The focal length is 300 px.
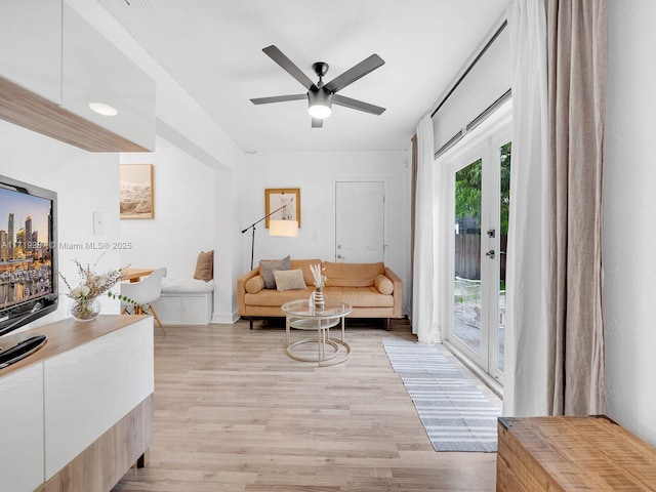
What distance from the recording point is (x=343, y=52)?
221 centimetres

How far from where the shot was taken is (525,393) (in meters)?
1.46

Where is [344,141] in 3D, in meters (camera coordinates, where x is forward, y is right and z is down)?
(4.35, 0.24, -1.49)

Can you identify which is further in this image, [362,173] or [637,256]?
[362,173]

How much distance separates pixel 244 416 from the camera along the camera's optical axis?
2043 mm

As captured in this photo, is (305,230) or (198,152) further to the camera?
(305,230)

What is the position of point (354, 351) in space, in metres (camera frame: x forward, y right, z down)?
(3.22, 0.28, 1.11)

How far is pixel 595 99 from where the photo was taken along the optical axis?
109 cm

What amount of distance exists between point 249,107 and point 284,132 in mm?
826

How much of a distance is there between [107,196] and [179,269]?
3148 mm

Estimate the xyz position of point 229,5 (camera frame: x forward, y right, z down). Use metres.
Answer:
(1.79, -0.58, -1.41)

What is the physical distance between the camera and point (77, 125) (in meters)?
1.33

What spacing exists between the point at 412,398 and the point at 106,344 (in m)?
1.99

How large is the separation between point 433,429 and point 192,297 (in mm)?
3418

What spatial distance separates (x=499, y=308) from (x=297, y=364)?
183 cm

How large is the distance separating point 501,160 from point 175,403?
3.09m

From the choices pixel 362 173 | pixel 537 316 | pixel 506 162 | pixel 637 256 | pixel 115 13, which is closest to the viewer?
pixel 637 256

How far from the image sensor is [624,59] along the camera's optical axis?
3.48 ft

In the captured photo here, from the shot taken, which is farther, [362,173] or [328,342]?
[362,173]

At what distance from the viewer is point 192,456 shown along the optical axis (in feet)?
5.50

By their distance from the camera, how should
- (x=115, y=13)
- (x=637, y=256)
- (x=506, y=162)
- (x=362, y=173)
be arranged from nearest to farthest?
(x=637, y=256)
(x=115, y=13)
(x=506, y=162)
(x=362, y=173)

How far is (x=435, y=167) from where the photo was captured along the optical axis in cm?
349

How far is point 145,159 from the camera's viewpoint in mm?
4773
